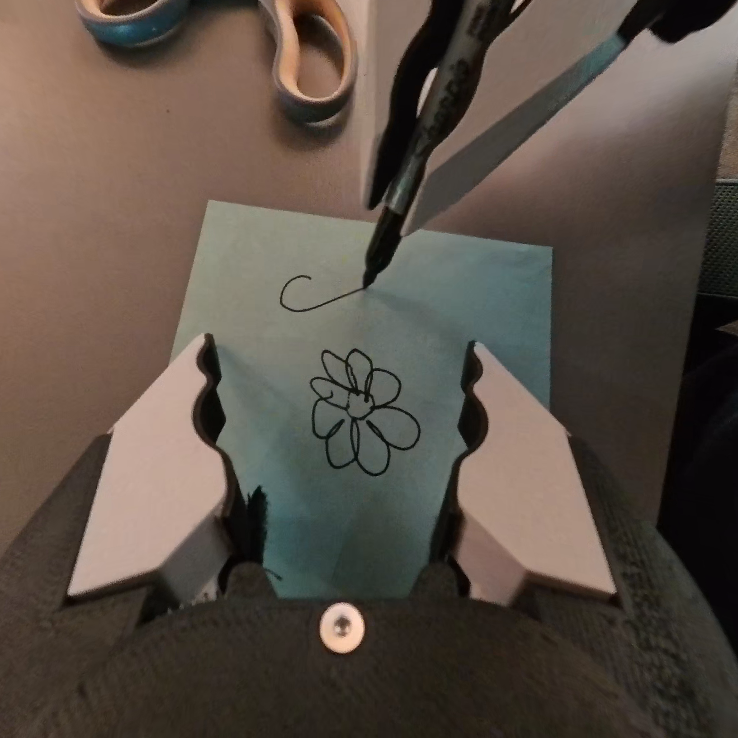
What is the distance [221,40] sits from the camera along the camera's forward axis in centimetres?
18.3

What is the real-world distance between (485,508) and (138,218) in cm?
17.7

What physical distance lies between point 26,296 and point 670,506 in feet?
1.192

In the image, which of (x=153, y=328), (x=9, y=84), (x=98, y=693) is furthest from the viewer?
(x=9, y=84)

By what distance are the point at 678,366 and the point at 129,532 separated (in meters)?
0.203

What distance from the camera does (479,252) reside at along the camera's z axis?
0.168m

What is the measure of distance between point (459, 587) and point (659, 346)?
0.159 meters

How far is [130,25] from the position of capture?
16.8 centimetres

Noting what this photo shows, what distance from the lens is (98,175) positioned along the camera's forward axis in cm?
15.9

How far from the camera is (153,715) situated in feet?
0.130

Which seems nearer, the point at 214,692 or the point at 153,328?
the point at 214,692

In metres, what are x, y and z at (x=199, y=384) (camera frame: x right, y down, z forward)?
(-0.049, 0.005, 0.101)

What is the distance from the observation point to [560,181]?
0.182 meters

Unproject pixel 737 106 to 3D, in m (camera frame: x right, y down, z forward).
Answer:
(1.258, -0.901, 1.373)

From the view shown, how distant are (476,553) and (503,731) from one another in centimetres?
2.9

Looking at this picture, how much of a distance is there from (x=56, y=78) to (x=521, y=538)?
26.6cm

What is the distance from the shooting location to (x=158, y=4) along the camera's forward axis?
0.559ft

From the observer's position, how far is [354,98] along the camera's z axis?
18.2cm

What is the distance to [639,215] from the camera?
7.11 inches

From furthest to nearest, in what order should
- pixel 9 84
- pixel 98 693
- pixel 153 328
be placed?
1. pixel 9 84
2. pixel 153 328
3. pixel 98 693

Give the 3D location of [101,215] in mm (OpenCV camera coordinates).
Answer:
(-118, -67, 154)

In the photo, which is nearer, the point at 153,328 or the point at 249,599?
the point at 249,599

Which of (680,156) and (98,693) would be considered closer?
(98,693)
